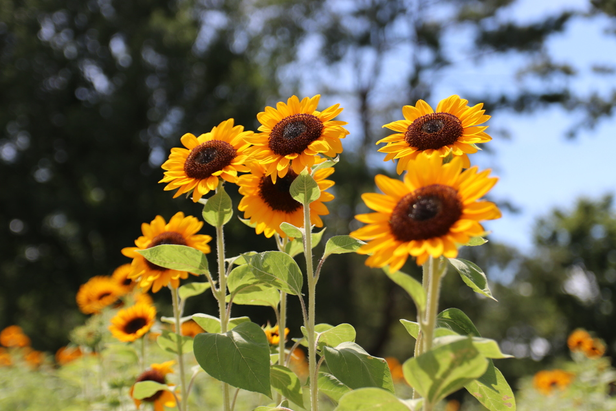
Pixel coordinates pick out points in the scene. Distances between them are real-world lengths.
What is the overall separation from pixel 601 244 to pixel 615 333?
14.6 ft

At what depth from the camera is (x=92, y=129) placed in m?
12.6

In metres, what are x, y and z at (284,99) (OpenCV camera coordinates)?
(-0.66, -2.99, 13.30)

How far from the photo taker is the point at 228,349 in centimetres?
105

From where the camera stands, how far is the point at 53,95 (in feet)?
44.6

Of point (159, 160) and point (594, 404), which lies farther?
point (159, 160)

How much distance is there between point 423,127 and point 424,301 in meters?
0.58

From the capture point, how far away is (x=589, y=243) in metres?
24.0

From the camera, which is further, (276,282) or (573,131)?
(573,131)

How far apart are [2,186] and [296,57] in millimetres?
9053

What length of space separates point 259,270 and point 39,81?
14.9 metres

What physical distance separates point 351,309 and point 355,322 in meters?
0.38

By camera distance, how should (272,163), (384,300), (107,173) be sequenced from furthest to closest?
(384,300) → (107,173) → (272,163)

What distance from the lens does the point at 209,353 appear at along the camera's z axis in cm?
105

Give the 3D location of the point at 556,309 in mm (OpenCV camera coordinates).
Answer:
(12381, 5167, 23568)

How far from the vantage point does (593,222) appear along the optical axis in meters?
24.3

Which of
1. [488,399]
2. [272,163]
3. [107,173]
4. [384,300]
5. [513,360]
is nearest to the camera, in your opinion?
[488,399]

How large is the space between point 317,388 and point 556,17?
14034mm

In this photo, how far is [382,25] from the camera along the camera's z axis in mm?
14020

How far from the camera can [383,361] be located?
1073 millimetres

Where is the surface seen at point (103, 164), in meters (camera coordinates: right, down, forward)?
(-5.35, -1.07, 12.37)

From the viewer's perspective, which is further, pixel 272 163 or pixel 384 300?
pixel 384 300

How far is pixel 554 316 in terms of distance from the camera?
950 inches
